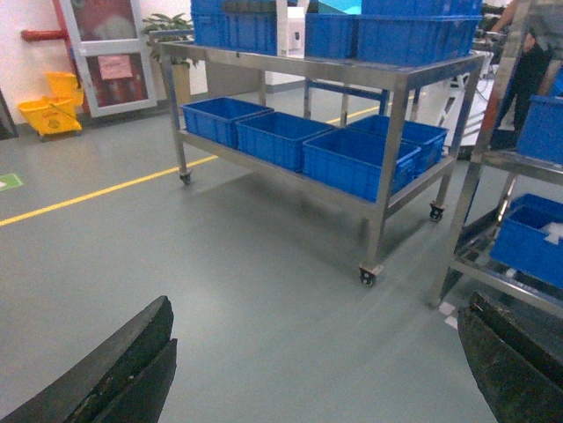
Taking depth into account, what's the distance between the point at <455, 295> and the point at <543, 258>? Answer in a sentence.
Measured point to point, the point at <455, 295> and the point at <543, 258> are 1.3ft apart.
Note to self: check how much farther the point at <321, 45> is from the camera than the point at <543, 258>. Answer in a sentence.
Relative to the camera, the point at <321, 45> is deeper than the point at <543, 258> by 1.2ft.
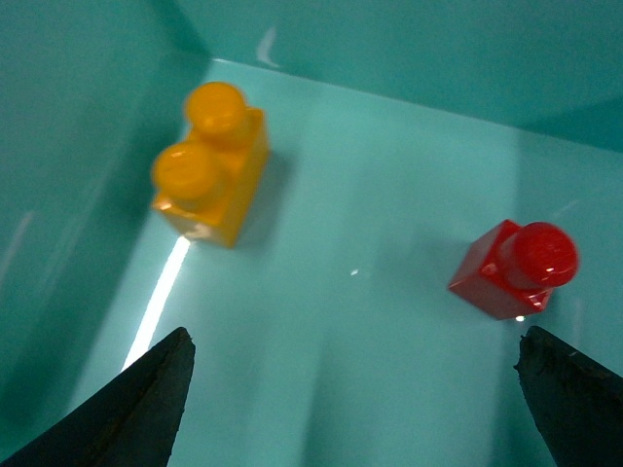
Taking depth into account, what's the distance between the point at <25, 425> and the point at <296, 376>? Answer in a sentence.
Measured point to point, the point at <25, 425> and the point at <296, 376> are 0.4ft apart.
